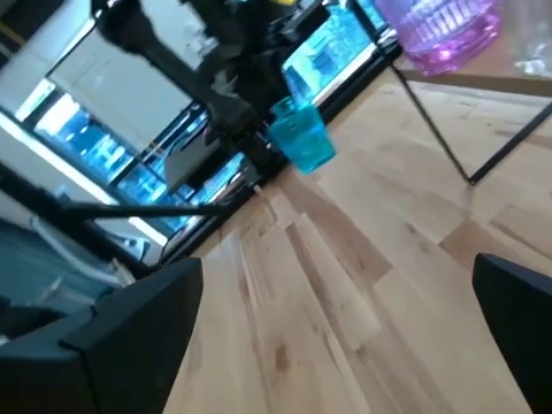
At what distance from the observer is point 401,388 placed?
0.911 feet

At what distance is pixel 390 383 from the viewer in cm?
28.6

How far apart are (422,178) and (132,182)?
3.627 m

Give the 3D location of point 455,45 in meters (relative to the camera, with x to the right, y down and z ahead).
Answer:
(0.116, -0.104, 0.230)

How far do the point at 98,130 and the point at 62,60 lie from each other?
2.030 ft

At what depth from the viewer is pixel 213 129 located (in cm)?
72.9

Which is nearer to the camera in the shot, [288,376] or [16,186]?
[288,376]

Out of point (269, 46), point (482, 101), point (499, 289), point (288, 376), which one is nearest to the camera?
point (499, 289)

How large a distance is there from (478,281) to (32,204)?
79.3 cm

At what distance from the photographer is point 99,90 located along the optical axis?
331.9cm

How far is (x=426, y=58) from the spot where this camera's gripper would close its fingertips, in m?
0.199

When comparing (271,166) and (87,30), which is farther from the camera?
(87,30)

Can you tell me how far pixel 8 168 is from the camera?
2.278ft

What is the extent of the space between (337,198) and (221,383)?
0.285 meters

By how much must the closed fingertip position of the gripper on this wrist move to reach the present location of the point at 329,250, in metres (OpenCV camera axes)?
(0.049, 0.036, 0.360)

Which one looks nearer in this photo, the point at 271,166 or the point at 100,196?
the point at 271,166

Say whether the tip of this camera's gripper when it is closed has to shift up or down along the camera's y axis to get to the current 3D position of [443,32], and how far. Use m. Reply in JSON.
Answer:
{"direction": "up", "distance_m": 0.130}

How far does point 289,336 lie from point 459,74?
309 mm

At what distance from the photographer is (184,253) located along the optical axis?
2.712ft

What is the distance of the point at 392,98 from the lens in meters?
0.633

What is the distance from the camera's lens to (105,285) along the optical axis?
255.6 cm

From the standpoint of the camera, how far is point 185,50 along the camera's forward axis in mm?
3114

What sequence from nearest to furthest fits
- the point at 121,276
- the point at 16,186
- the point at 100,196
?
the point at 16,186 < the point at 121,276 < the point at 100,196

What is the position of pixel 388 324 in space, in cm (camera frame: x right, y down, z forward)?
(10.0, 10.5, 32.5)

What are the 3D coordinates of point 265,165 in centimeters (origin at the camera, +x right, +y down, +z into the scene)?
(-2.1, -8.7, 78.3)

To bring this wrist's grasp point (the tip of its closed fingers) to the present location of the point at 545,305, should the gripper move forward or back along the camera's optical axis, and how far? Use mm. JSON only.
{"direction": "back", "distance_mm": 35}

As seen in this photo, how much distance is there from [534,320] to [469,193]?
31.6 cm
